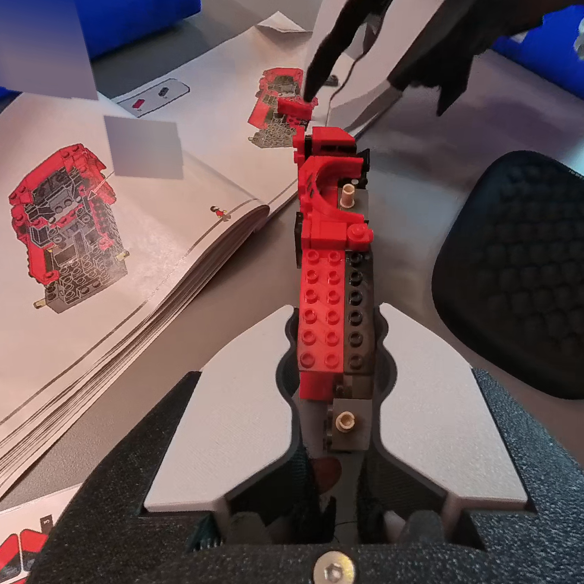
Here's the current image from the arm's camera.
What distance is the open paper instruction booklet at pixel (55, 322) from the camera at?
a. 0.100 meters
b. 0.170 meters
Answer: b
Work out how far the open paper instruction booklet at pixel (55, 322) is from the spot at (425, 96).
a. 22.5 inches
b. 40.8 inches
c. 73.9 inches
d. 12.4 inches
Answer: d
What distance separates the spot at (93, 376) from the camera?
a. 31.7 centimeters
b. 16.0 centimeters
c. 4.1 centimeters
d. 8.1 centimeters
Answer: b
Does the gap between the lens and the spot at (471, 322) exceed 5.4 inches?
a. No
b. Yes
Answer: b
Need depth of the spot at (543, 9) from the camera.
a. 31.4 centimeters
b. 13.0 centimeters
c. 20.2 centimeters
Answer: c
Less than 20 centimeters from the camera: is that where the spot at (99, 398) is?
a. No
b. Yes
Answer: b
